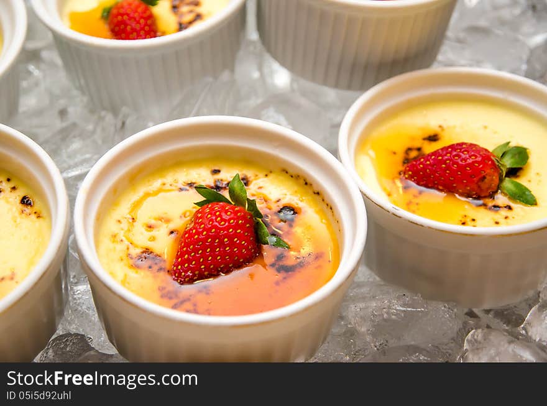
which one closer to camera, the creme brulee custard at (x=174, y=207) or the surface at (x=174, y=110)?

the creme brulee custard at (x=174, y=207)

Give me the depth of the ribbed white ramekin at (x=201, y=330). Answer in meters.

0.307 m

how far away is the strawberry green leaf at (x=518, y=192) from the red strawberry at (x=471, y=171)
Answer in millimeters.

18 mm

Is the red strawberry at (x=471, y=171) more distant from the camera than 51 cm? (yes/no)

no

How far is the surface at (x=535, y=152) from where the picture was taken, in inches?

14.9 in

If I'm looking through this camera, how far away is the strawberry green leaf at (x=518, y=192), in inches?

14.1 in

